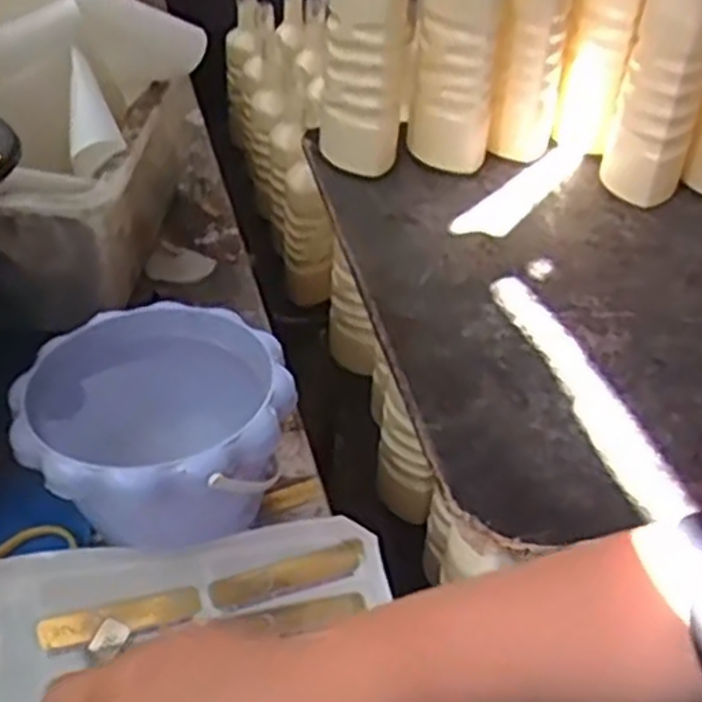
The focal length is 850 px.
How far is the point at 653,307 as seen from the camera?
0.73m

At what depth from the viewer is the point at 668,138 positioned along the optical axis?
2.699ft

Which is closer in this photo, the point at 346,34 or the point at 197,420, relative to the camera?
the point at 197,420

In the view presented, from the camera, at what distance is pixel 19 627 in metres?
0.49

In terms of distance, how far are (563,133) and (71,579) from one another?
713mm

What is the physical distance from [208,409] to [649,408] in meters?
0.32

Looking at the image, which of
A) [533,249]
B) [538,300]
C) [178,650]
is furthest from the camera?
[533,249]

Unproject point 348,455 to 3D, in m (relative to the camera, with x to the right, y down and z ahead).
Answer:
(-0.003, 0.142, 1.131)

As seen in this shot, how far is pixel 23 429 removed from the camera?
473mm

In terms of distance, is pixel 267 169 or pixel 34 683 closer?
pixel 34 683

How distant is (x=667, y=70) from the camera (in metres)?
0.80

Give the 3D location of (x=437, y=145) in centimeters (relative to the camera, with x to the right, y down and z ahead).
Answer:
(9.2, -21.0, 94.1)

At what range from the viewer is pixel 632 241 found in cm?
79.6

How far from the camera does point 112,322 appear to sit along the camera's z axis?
569mm

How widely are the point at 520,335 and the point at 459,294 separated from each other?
6.3 cm

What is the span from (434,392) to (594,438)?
0.400ft

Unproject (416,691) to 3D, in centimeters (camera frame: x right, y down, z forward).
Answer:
(3.1, 15.9, 37.7)

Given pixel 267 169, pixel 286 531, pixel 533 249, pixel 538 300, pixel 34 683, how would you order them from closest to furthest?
pixel 34 683
pixel 286 531
pixel 538 300
pixel 533 249
pixel 267 169

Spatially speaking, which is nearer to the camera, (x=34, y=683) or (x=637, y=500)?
(x=34, y=683)

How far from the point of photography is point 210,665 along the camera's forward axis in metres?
0.37

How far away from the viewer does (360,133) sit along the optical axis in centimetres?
88.4

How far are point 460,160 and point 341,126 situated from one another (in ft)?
0.44

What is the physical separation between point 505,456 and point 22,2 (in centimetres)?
45.4
